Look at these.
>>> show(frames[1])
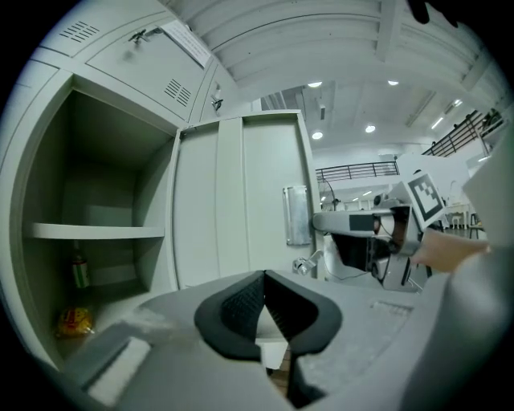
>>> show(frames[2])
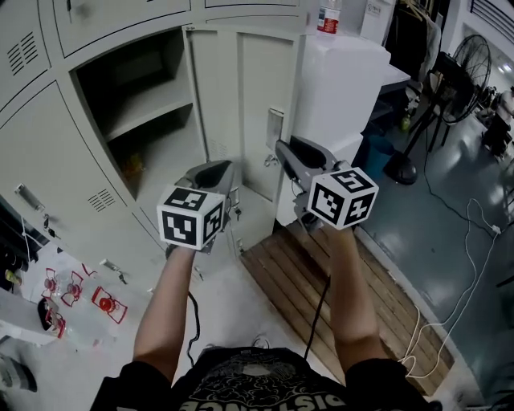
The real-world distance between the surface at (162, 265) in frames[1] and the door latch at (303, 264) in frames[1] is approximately 30 cm.
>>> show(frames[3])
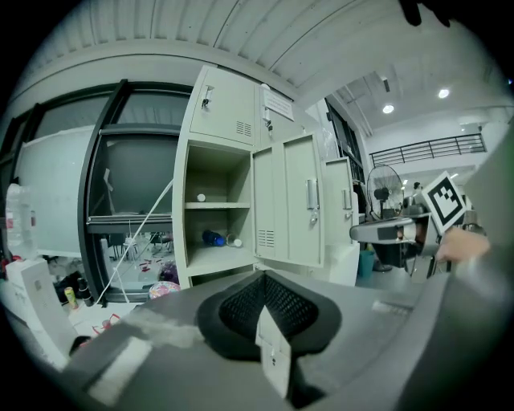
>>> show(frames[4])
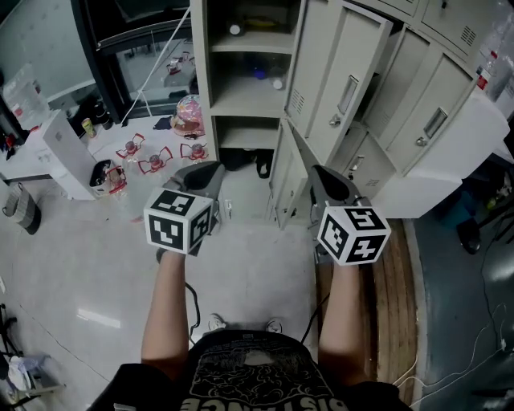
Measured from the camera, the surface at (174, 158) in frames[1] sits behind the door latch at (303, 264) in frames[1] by 4 cm.
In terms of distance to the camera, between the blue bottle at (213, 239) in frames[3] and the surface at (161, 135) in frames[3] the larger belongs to the surface at (161, 135) in frames[3].
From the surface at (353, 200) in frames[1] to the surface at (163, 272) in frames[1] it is 583 cm.
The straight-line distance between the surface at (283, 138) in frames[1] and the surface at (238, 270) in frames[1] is 24 cm.
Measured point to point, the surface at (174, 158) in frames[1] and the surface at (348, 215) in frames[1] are 30 cm apart.
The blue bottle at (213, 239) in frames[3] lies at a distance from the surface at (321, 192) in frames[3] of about 53 cm.
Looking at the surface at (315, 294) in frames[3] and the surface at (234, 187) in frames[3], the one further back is the surface at (234, 187) in frames[3].
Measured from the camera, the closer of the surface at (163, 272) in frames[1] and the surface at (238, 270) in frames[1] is the surface at (238, 270) in frames[1].
